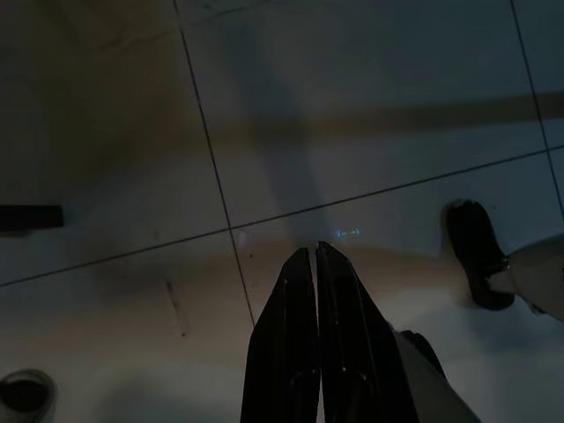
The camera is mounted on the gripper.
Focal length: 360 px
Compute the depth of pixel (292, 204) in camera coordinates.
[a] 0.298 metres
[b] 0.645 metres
b
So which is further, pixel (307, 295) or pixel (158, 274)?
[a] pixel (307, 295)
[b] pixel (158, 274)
b
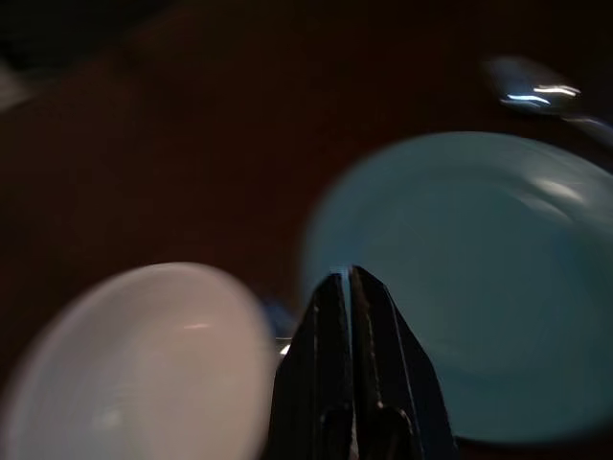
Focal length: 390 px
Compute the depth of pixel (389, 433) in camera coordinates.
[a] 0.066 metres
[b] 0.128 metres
a
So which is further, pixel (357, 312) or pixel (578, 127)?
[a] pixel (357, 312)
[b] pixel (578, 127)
b
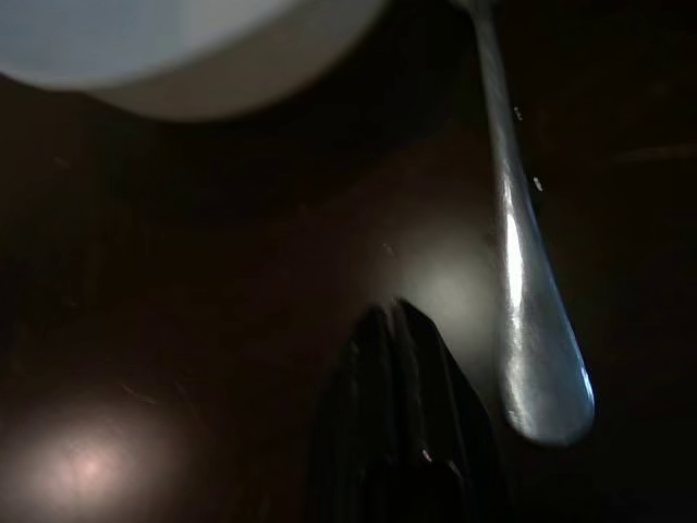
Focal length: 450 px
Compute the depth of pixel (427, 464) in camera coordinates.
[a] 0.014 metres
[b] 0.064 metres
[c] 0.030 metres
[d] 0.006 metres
b
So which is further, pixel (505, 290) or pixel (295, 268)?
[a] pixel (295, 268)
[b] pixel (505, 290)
a
